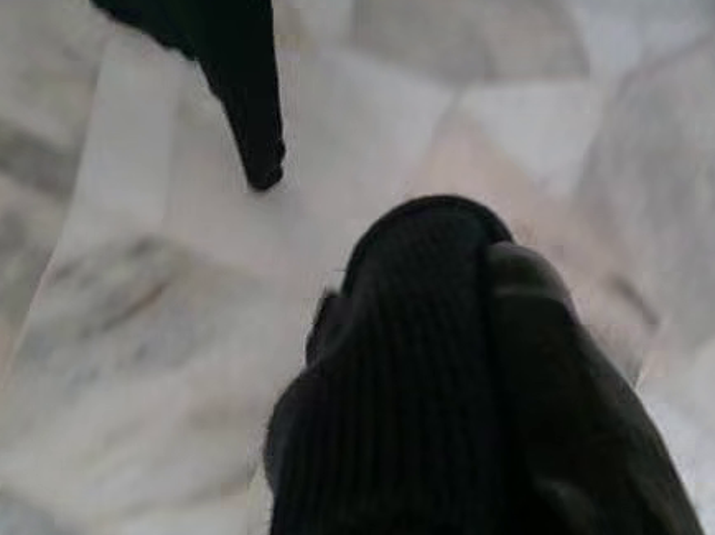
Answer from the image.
Please give distance of the surface at (664,139) from the surface at (603,112). Measure in inches.
=> 2.9 inches.
What depth does the camera see the surface at (714,116) at? Measure in inches.
=> 29.1 inches.
What distance separates the surface at (60,343) from the surface at (714,116)? Measure in inches.
=> 30.2 inches.
distance camera the surface at (677,10)
Measure in inches.
=> 31.2 inches.
What is the distance between the camera and the surface at (60,343)? Measure in inches.
=> 29.1 inches.
I need to know: is the surface at (312,84) over 14 inches from the camera?
=> Yes.
